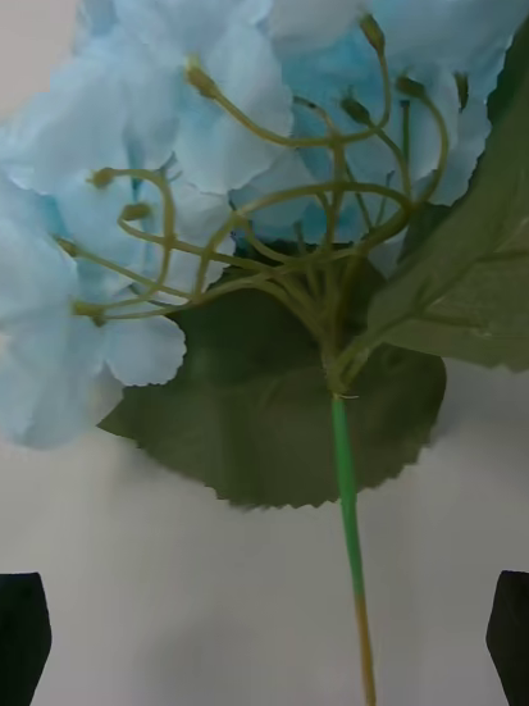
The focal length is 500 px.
Operator: Which is the closer of the two, the surface at [137, 537] or the blue flowers at [213, 147]?
Robot: The blue flowers at [213, 147].
Operator: Would the surface at [10, 543] be more than 300mm from the camera in this shot?
Robot: Nope.
Operator: Does the surface at [218, 683] fall at a range of less than 250mm from the camera?
Robot: Yep.
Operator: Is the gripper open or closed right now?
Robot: Open
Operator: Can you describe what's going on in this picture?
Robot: An artificial-looking flower with pale blue petals and dark green leaves is seen against a plain greyish surface. Its thin branching stalks join a single main stem that runs toward the bottom of the view. Two dark gripper fingers show at the lower left and lower right edges.
Operator: The surface at [465, 569] — depth?
Robot: 143mm.
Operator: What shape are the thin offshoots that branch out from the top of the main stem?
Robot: Thin and curved, looping
